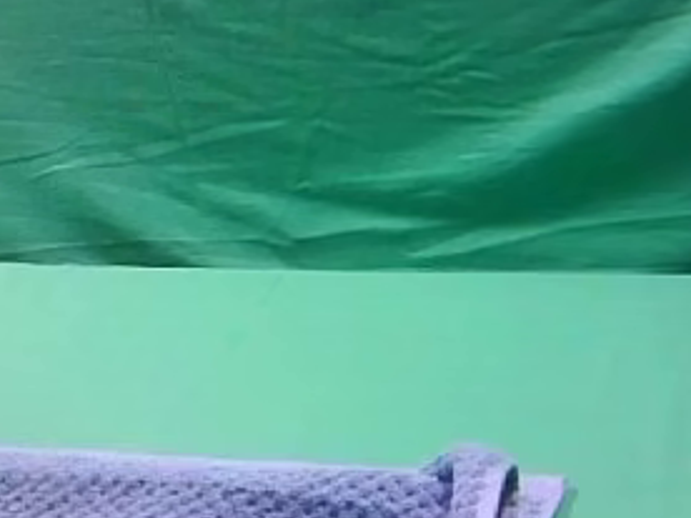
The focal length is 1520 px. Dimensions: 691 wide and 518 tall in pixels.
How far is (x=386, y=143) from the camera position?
92.3 cm

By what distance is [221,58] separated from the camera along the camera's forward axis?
0.94 meters

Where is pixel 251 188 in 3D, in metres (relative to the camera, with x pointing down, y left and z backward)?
(-0.044, 0.059, -0.971)

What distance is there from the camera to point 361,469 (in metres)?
0.61

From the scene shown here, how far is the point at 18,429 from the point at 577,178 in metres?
0.35

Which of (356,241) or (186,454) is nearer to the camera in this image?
(186,454)

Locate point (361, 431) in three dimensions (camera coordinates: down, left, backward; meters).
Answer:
(0.081, -0.008, -0.715)

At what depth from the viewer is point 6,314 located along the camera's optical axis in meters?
0.92

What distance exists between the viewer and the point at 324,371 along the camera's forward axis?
0.78 m

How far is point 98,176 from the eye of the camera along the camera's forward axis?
1.01m

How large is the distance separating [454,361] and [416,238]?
19.0cm

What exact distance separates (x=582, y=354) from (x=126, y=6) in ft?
1.22

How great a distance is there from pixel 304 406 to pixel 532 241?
0.752ft

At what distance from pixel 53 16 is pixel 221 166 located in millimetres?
136

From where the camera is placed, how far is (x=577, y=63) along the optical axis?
85.8 centimetres

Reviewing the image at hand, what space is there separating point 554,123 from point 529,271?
0.09 m

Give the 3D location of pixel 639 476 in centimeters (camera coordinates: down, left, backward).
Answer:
(9.1, -12.4, -63.3)

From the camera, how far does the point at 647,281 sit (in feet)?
2.72

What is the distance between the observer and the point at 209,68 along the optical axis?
0.94 metres
